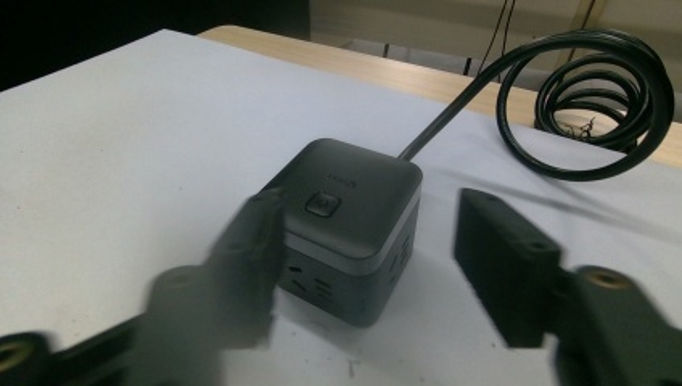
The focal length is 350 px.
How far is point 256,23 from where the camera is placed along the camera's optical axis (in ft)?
3.109

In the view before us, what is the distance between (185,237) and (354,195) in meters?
0.121

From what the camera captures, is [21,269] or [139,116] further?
[139,116]

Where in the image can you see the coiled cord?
(595, 103)

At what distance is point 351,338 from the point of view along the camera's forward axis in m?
0.160

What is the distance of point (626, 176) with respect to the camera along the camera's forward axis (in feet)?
0.737

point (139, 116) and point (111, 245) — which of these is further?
point (139, 116)

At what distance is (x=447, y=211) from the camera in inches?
8.36

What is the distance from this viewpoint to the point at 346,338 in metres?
0.160

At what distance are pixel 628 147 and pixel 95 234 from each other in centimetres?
37.1

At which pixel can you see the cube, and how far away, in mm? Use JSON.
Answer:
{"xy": [354, 217], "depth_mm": 137}

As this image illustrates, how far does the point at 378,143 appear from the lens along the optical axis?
0.263m

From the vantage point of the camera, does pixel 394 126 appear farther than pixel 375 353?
Yes

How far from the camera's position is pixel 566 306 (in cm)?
7.0

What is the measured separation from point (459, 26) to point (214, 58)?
3.613 feet

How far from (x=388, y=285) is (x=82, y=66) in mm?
451

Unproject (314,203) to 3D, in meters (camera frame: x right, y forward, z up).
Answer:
(-0.011, 0.143, -0.004)

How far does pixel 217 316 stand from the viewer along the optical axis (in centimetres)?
6.9

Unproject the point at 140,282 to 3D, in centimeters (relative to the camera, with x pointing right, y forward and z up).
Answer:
(-10.9, 18.9, -4.9)
